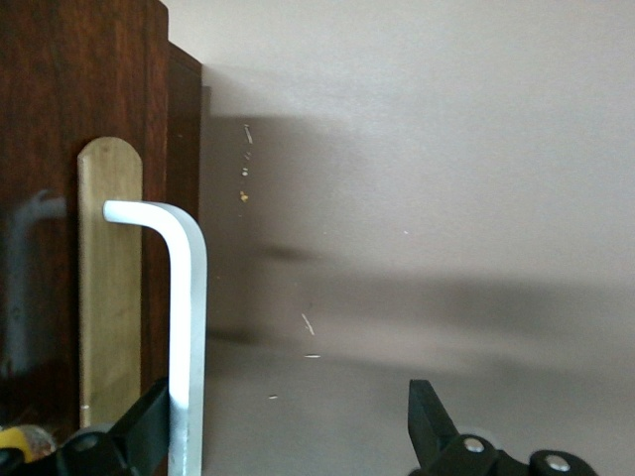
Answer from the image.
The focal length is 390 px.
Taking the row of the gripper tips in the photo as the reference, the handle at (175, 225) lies above it.
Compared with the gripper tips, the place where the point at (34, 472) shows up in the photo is lower.
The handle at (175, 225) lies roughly 9 centimetres from the fingertips.
